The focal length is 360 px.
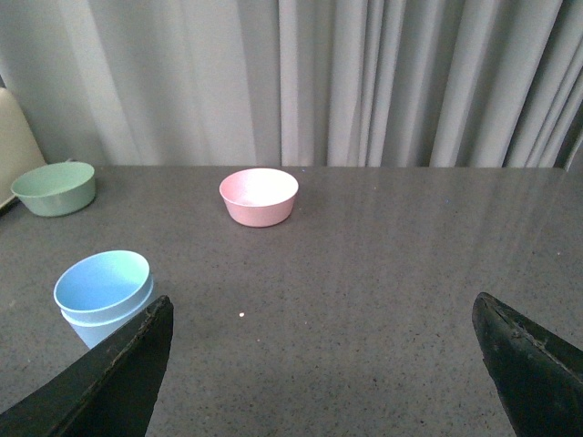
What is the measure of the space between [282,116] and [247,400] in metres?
0.50

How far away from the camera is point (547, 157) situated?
2.300ft

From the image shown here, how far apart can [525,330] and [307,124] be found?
638 mm

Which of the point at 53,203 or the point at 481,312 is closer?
the point at 481,312

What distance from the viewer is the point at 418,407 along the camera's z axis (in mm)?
310

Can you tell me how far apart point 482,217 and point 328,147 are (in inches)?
12.15

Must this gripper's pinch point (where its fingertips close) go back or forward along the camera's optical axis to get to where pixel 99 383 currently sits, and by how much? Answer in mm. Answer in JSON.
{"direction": "back", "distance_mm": 33}

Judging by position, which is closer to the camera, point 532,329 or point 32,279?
point 532,329

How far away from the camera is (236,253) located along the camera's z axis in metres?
0.49

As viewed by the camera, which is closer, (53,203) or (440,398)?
(440,398)

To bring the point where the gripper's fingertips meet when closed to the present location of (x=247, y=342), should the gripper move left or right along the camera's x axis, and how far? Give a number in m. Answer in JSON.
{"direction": "left", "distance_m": 0.053}

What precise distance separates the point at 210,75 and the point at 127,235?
0.31 meters

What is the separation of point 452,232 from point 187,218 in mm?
401

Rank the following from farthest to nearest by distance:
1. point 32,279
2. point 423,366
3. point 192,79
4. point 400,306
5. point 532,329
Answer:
point 192,79, point 32,279, point 400,306, point 423,366, point 532,329

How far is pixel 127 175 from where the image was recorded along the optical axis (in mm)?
698

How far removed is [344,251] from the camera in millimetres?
494

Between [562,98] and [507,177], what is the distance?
0.510 ft

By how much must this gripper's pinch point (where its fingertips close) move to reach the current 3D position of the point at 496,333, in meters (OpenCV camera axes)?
(0.043, 0.005, -0.011)

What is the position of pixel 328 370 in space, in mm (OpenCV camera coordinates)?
(34, 140, 341)

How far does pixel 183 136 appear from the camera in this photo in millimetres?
727

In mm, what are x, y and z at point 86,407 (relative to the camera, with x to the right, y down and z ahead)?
(-36, 33, 63)

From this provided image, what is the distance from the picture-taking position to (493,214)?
57.6 centimetres

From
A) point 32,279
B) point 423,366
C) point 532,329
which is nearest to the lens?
point 532,329

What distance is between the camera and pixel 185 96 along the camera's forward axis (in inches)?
26.52

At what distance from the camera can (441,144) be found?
70.7cm

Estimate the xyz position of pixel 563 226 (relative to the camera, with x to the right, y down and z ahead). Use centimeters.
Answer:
(41.2, 0.5, 54.5)

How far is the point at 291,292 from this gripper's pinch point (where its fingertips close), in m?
0.33
